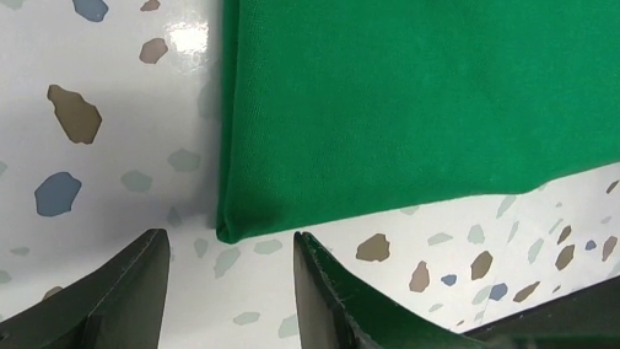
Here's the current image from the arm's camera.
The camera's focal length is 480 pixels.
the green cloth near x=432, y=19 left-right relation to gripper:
right
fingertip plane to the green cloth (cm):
6
